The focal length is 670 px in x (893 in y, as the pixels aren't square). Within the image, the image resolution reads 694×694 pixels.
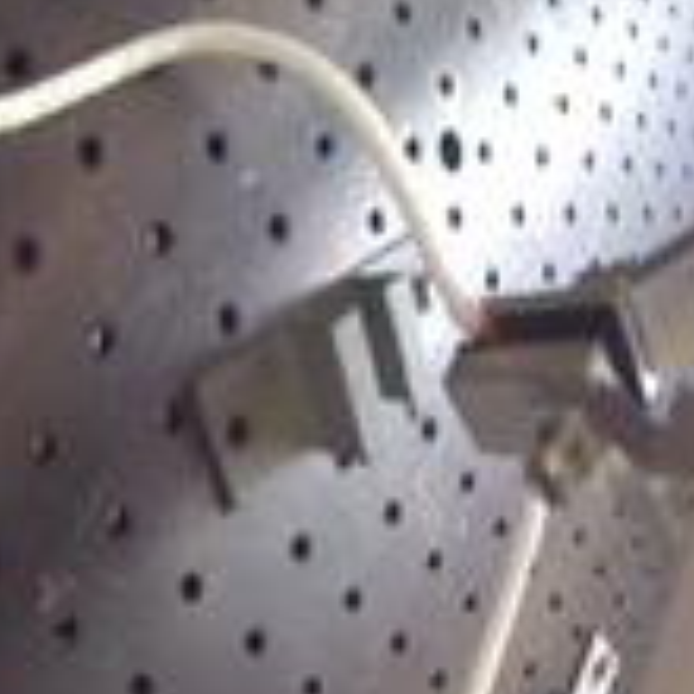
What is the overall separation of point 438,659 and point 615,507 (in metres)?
0.116

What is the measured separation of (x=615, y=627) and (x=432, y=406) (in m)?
0.157

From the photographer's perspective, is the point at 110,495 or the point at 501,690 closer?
the point at 110,495

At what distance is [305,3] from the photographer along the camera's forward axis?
185mm

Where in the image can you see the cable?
(400, 198)

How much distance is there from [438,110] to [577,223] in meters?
0.084

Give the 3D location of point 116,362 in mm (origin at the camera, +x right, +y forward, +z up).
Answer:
(-56, 156, -3)

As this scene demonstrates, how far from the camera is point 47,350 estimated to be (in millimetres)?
145

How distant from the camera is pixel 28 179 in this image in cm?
14.1

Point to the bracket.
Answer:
(312,388)

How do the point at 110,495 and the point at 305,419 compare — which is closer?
the point at 110,495

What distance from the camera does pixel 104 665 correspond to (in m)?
0.154

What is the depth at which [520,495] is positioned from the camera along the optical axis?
0.247 metres

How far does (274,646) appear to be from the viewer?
185mm

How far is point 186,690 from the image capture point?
6.62 inches

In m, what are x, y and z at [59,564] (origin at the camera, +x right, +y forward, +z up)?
(-0.070, 0.148, -0.040)

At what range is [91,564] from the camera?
6.01 inches

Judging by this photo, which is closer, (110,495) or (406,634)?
(110,495)

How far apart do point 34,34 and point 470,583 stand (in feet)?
0.634
